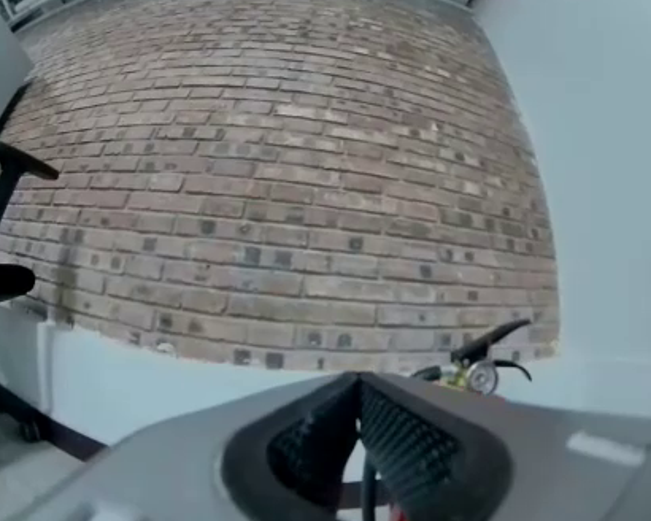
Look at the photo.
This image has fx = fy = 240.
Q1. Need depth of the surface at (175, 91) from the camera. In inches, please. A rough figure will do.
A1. 25

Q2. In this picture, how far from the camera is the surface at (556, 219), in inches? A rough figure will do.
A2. 26

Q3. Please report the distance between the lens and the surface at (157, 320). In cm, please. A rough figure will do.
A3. 50

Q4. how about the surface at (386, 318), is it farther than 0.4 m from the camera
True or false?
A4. True.

